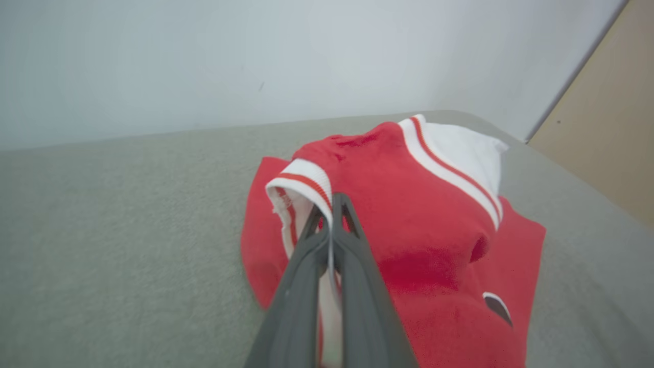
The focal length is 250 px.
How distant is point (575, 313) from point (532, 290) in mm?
39

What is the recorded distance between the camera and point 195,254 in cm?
17.1

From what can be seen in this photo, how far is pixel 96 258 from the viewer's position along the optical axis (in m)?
0.155

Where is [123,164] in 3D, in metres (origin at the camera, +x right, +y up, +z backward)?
(-0.189, 0.028, -0.223)

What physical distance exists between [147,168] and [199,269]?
0.404ft

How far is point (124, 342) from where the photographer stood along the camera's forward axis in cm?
12.8

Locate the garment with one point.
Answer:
(424, 225)

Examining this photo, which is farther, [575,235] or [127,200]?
[575,235]

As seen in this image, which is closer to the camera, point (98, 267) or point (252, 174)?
point (98, 267)

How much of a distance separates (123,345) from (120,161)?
172mm

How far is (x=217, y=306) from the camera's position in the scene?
0.151m

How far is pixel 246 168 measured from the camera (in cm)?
24.7

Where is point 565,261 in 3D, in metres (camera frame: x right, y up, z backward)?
(0.249, -0.071, -0.248)

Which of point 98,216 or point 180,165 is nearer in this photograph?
point 98,216

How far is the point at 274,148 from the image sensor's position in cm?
28.2

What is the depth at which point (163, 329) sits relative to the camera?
0.447 feet

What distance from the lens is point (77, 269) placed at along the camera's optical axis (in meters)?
0.148

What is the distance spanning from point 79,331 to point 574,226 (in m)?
0.473
